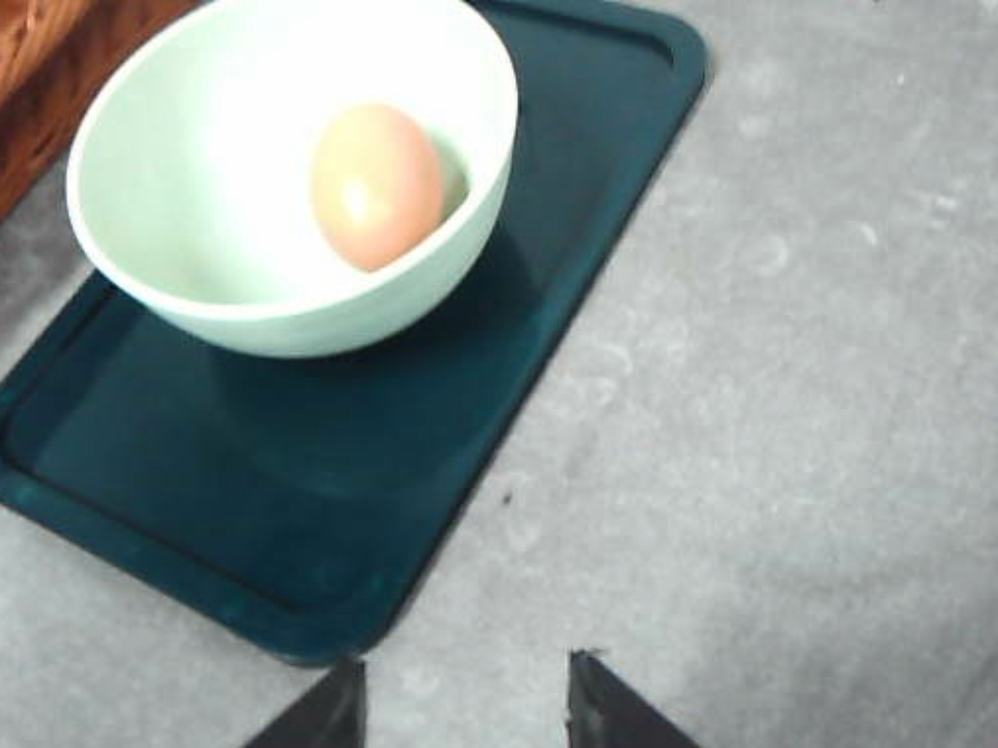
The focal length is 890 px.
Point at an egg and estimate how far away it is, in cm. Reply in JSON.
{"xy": [374, 162], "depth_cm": 26.9}
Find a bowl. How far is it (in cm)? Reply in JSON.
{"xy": [195, 142], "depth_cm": 29.6}
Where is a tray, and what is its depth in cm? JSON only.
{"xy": [278, 493], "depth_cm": 27.3}
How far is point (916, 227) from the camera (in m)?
0.28
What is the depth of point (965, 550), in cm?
23.8
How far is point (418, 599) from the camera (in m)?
0.26
